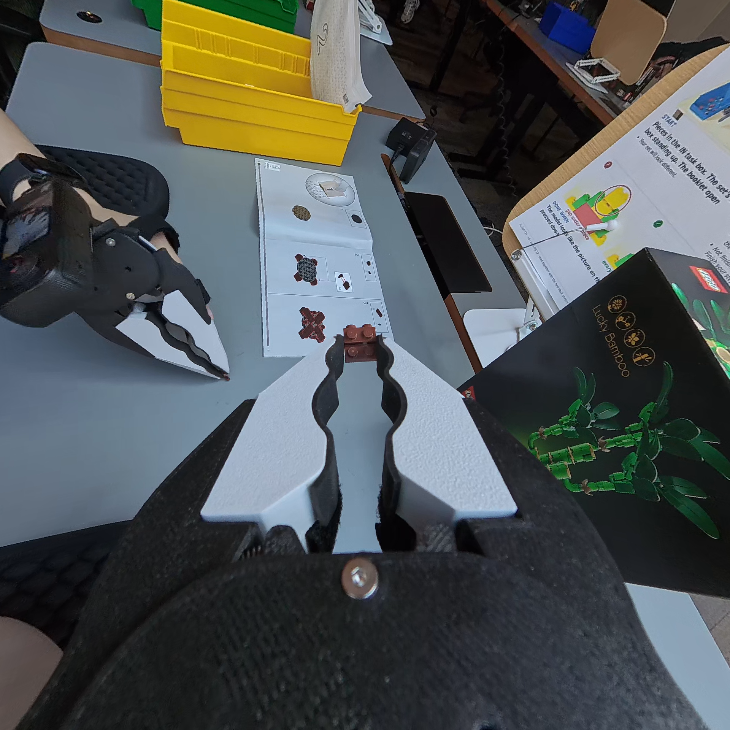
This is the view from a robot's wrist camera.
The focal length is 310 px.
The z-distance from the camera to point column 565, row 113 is 157.6 centimeters.
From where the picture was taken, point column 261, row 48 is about 55.1 centimeters away.
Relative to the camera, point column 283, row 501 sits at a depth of 6.6 centimeters.
